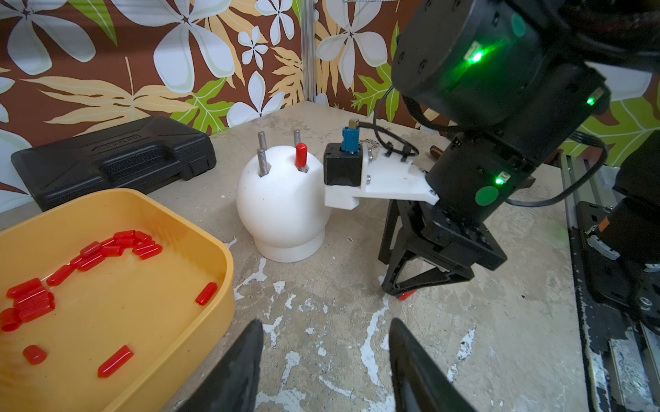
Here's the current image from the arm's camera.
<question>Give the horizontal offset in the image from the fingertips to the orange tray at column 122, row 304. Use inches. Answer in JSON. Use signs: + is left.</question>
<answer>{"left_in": 8.5}</answer>
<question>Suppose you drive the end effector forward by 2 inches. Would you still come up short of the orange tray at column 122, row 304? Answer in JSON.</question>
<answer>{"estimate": true}</answer>
